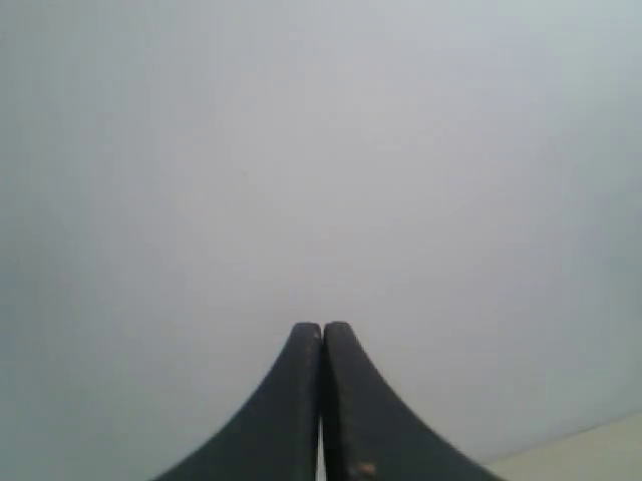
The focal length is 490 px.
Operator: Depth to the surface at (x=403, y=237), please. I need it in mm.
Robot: 492 mm
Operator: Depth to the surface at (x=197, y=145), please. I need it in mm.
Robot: 460 mm
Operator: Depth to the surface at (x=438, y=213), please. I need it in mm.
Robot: 492 mm
